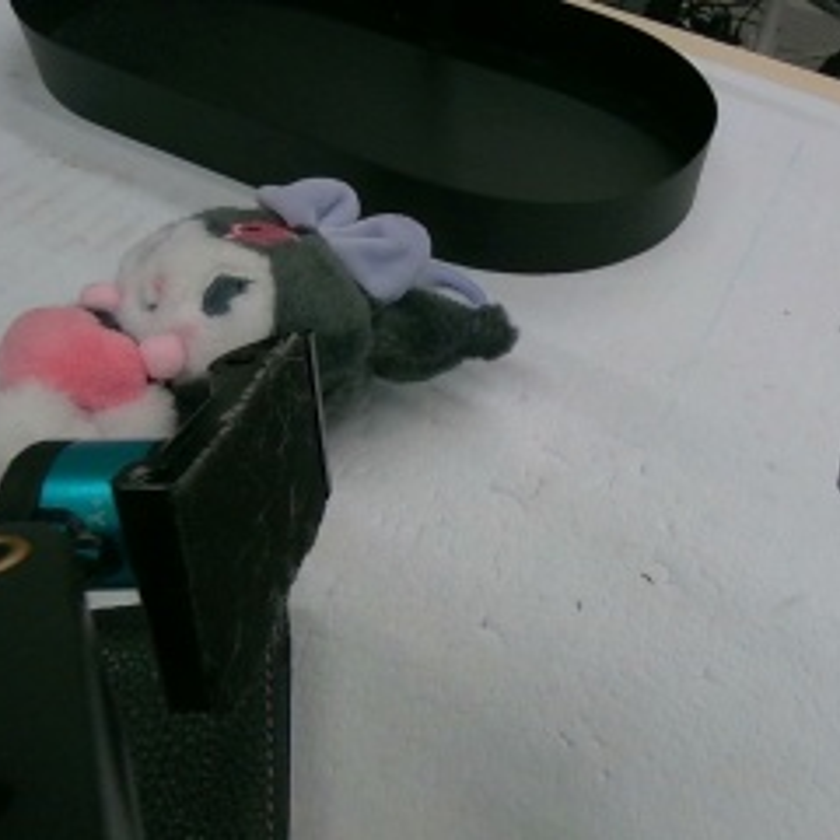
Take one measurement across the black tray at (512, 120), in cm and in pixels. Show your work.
Physical span ≈ 22.5 cm
Edges: (127, 136), (708, 136)
Span in pixels = 708 - 127 = 581 px
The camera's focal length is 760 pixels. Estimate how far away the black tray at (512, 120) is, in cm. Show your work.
Depth = focal length × physical span / span in pixels = 760 × 22.5 / 581 = 29.4 cm
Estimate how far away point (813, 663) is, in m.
0.183
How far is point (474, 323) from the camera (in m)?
0.204
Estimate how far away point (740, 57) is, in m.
0.427
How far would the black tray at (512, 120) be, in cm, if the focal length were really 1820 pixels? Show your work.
Depth = focal length × physical span / span in pixels = 1820 × 22.5 / 581 = 70.5 cm
